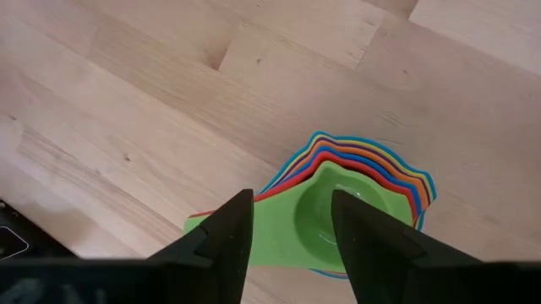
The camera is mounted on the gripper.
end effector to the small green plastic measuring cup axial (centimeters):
2.5
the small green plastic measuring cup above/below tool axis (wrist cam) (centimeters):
down 4.1
